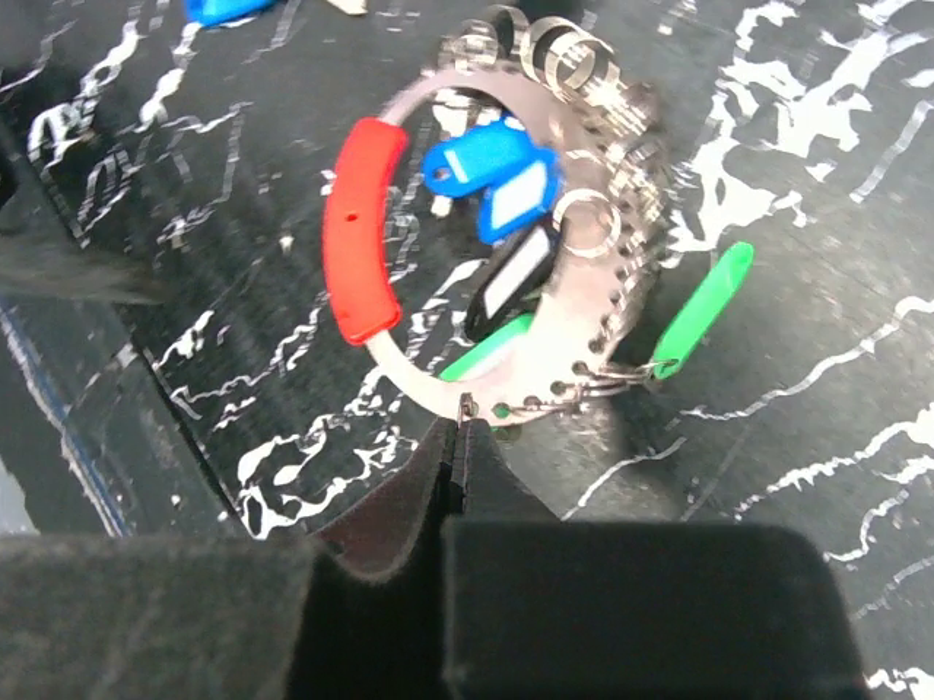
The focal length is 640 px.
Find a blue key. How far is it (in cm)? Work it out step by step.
Location: (475, 159)
Edge pixels: (465, 134), (489, 184)
Apparent size = √((489 − 465)² + (184 − 134)²) = 55 px
True size ≈ 1.8 cm
Depth = focal length × true size ÷ apparent size = 640 × 1.8 ÷ 55 = 20.9 cm
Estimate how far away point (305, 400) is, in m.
0.267
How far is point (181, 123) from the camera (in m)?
0.282
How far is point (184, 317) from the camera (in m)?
0.289
